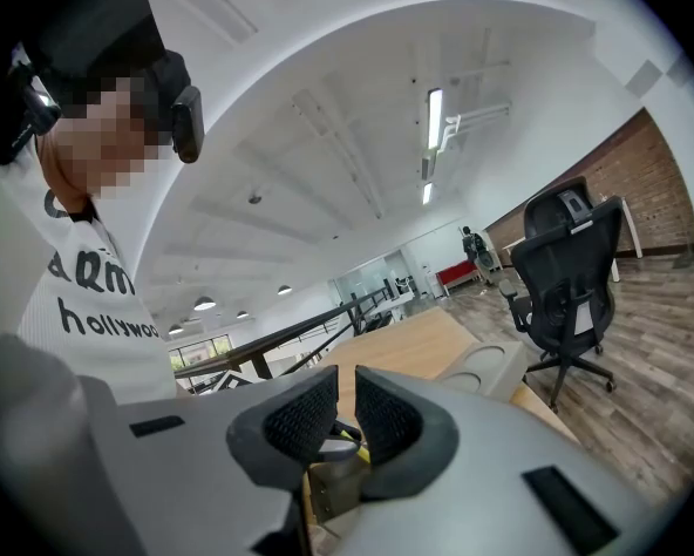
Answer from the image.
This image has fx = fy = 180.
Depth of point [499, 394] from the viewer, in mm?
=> 195 mm.
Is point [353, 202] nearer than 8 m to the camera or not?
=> Yes.
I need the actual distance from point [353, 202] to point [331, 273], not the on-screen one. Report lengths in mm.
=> 2298 mm.
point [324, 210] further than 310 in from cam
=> No.
